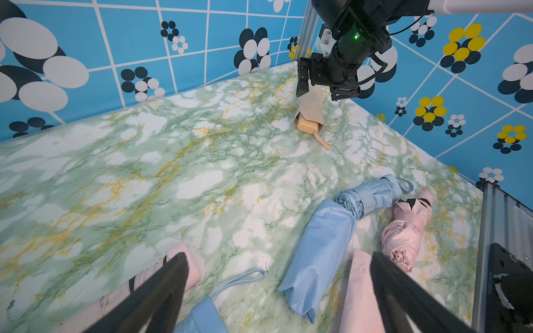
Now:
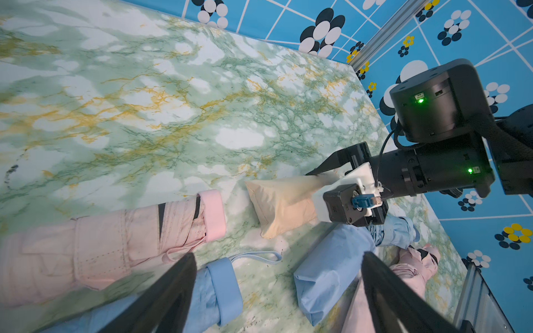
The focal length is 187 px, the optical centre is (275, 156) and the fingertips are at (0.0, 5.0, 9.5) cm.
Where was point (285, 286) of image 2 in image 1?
[277, 296]
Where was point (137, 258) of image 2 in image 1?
out of view
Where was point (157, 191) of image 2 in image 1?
[134, 266]
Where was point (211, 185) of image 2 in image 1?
[182, 238]
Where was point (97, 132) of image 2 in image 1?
[71, 242]
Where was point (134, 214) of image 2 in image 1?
[109, 297]
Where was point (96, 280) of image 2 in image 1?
out of view
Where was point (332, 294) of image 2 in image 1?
[316, 288]
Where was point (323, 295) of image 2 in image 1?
[309, 293]
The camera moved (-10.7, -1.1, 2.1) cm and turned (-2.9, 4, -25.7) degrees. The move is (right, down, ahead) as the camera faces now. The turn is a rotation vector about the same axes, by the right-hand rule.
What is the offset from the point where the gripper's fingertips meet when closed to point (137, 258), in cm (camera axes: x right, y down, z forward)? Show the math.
Match in image 1: out of view, so can't triangulate
Depth by eye ≈ 16.2 cm
Right of the camera ≈ -12.0 cm
Down from the camera ≈ 8.3 cm
Offset = (right, down, depth) - fingertips = (-12.0, 8.3, 16.2) - (0.0, 5.0, 9.5) = (-12.0, 3.3, 6.7) cm
Between the fingers? no
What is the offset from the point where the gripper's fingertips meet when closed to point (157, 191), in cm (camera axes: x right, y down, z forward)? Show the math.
Match in image 1: (134, 266)
Lens distortion: small
Corrected for the turn = (134, 266) rotated by (2.9, -4, 25.7) degrees = (82, 183)
Shift in x = 82 - 157 = -75 px
Pixels from centre = 82 - 275 = -193 px
Depth = (focal length * move right - pixels from centre * move ahead) / shift = (187 * (-10.7) - (-193) * 2.1) / (-75) = (-2000.9 - (-405.3)) / (-75) = -1595.6 / (-75) = 21.3 cm
Right of the camera ≈ -13.5 cm
Down from the camera ≈ 3.8 cm
Offset = (right, down, depth) - fingertips = (-13.5, 3.8, 21.3) - (0.0, 5.0, 9.5) = (-13.5, -1.2, 11.8) cm
Between the fingers? no
